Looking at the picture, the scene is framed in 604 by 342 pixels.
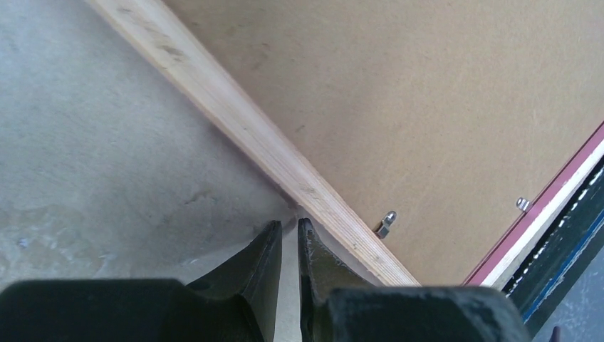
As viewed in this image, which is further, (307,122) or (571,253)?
(571,253)

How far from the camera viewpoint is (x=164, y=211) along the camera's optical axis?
12.3 cm

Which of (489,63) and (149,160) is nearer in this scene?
(149,160)

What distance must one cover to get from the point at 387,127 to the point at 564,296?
0.361 m

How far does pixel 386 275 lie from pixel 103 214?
0.488ft

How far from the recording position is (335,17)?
12.4 centimetres

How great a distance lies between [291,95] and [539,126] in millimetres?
189

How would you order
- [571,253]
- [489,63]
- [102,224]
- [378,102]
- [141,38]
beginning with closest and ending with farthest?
[141,38] → [102,224] → [378,102] → [489,63] → [571,253]

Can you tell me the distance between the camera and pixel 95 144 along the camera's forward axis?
10.6 cm

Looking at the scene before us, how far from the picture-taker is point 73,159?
0.104 meters

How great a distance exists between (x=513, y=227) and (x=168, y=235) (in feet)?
0.831

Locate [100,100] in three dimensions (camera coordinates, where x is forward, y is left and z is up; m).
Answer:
(0.102, 0.070, 0.025)

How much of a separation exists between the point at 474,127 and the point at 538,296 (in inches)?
10.09

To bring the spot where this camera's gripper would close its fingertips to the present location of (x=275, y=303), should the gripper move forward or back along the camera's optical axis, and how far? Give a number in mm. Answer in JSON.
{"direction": "back", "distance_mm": 30}

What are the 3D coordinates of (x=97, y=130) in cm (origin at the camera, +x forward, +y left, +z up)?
(10.5, 7.2, 1.5)

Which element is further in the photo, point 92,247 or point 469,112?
point 469,112

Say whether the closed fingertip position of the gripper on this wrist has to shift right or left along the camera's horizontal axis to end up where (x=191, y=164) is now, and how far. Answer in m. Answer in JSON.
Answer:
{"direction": "left", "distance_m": 0.038}

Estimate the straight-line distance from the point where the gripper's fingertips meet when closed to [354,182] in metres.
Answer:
0.039

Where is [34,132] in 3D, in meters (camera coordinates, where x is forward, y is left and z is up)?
(0.097, 0.087, 0.013)

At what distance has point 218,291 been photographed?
0.219 ft

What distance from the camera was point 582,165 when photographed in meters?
0.252

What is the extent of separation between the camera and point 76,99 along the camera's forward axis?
99mm

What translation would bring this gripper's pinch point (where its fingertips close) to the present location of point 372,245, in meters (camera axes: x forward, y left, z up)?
(0.021, -0.044, -0.015)

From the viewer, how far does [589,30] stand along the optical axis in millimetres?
205

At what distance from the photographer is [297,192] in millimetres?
138

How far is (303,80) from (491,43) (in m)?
0.113

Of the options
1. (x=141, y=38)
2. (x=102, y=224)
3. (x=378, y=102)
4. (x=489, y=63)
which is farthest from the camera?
(x=489, y=63)
